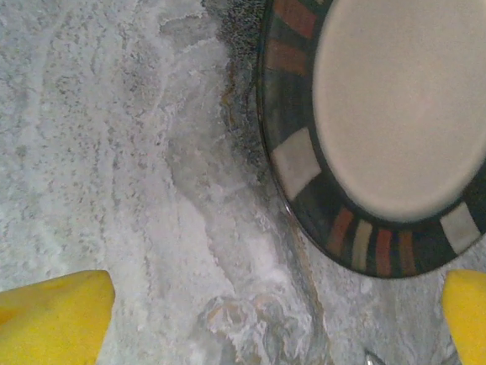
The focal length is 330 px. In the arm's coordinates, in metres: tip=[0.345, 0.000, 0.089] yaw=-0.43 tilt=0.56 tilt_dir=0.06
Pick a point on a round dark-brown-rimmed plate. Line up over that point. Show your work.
Round dark-brown-rimmed plate: pixel (398, 72)
Spot straight below the gripper: (200, 210)
Offset right in the picture ≈ 0.118 m
Offset up in the picture ≈ 0.066 m
Picture right, in the arm's axes = (cos(yaw), sin(yaw)) = (cos(-0.43), sin(-0.43)) = (0.909, -0.417)
Picture up, in the arm's axes = (-sin(yaw), cos(yaw)) = (0.417, 0.909)
Move = offset right * picture right + offset up * picture up = 0.118 * (0.909, -0.417) + 0.066 * (0.417, 0.909) = (0.135, 0.011) m
New position = tip + move = (0.345, 0.000) + (0.135, 0.011) = (0.480, 0.011) m
Length of the move = sqrt(0.135^2 + 0.011^2) = 0.135 m
Lined up before moving (within 0.02 m)? 0.135 >= 0.02, so no
